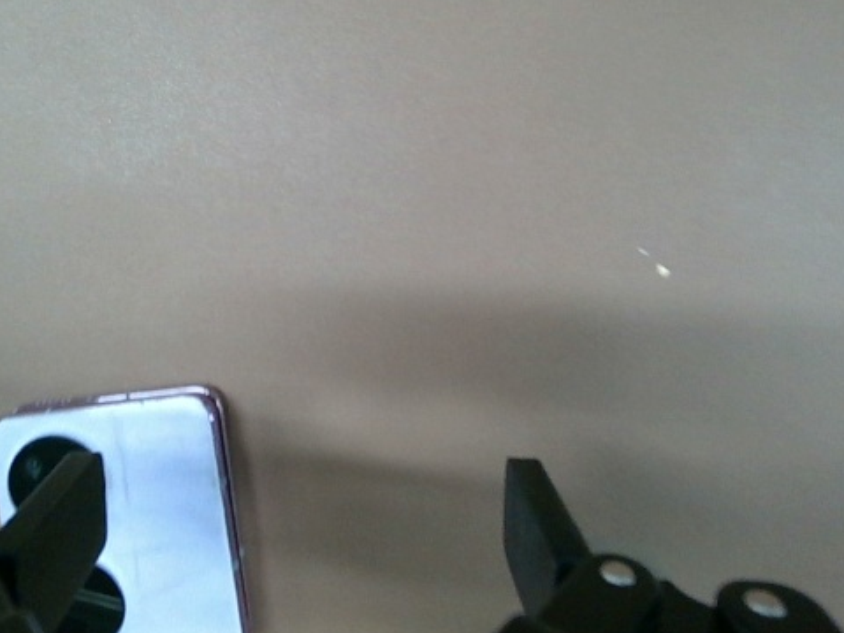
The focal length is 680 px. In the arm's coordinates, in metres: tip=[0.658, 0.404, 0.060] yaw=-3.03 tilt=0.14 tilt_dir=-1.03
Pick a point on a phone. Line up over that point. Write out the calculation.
Phone: at (166, 584)
Spot straight below the gripper: (333, 406)
Offset right in the image ~ -0.054 m
Offset up in the image ~ -0.054 m
Image right, in the arm's axes = (cos(yaw), sin(yaw)) = (cos(-3.03), sin(-3.03)) = (-0.994, -0.111)
Image up, in the arm's axes = (-sin(yaw), cos(yaw)) = (0.111, -0.994)
Move = offset right * image right + offset up * image up = -0.054 * (-0.994, -0.111) + (-0.054) * (0.111, -0.994) = (0.048, 0.060) m
New position = tip + move = (0.658, 0.404) + (0.048, 0.060) = (0.706, 0.464) m
Length of the move = sqrt(0.048**2 + 0.060**2) = 0.077 m
Lined up before moving (within 0.02 m)? 0.077 >= 0.02, so no
